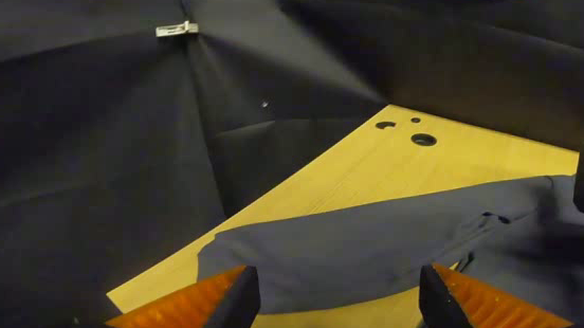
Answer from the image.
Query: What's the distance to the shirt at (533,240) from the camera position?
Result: It's about 36.3 centimeters away.
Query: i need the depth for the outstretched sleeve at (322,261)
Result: About 39.8 centimeters.
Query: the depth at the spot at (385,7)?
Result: Maybe 60.0 centimeters.
